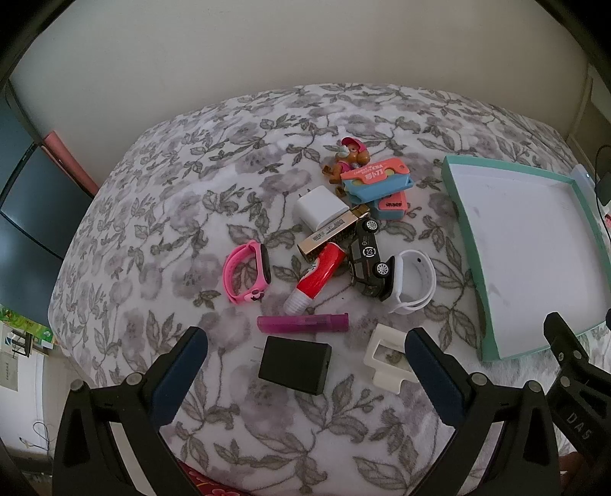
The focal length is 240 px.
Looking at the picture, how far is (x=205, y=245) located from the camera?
0.274 m

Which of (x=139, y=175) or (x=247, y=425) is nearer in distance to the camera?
(x=247, y=425)

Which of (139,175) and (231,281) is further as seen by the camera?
(139,175)

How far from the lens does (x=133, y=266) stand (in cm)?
29.3

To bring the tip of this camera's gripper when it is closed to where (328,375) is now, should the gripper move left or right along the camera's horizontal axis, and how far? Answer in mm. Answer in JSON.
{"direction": "right", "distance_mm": 21}

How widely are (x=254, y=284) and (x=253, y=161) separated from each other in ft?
0.615

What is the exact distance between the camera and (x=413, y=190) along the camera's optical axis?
0.815 ft

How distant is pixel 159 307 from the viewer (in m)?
0.250

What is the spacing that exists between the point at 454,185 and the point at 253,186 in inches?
9.75

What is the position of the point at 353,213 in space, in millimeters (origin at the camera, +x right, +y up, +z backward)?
(49, 49, -228)

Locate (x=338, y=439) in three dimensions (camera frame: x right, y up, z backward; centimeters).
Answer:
(2.8, -15.0, -15.6)

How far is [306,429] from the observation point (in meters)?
0.166

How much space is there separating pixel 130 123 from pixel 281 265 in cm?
87.6

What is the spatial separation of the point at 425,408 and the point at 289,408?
0.391ft

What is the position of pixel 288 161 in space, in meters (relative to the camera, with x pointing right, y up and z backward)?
(-0.023, 0.142, -0.308)

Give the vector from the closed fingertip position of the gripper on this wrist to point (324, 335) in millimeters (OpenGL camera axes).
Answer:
(17, -29, -70)

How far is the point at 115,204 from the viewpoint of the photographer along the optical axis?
1.316 feet

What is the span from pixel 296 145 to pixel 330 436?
361 mm

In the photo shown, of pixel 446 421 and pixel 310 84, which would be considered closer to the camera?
pixel 446 421

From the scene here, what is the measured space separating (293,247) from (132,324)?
243mm

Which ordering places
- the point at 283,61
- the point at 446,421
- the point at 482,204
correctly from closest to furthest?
1. the point at 446,421
2. the point at 482,204
3. the point at 283,61

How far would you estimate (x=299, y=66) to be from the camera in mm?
407

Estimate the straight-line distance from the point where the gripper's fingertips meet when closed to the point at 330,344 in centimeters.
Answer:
7.9

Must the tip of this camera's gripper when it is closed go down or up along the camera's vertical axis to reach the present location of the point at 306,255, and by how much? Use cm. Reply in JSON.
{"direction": "up", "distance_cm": 4.1}

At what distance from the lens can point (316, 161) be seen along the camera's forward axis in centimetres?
29.8

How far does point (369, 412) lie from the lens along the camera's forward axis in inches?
6.41

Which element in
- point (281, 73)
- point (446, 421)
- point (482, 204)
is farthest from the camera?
point (281, 73)
